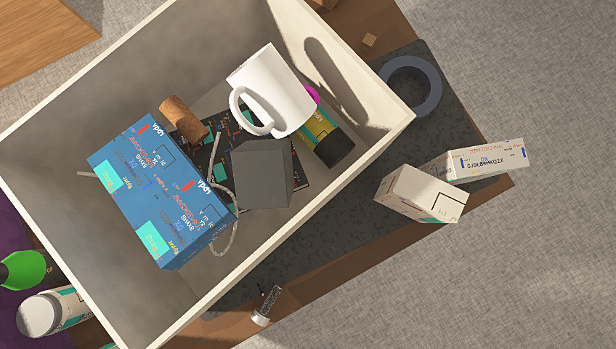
When the bolt at <267, 305> and the mug at <270, 94> are compared by distance to the camera, the closer is the mug.
From the lens, the box at <263, 174> is about 38 centimetres away.
The spot at <506, 164> is at a depth of 41 centimetres.
The depth of the spot at <263, 218> is 58 centimetres.
Measured from the camera, the spot at <223, 259> is 57 centimetres away.
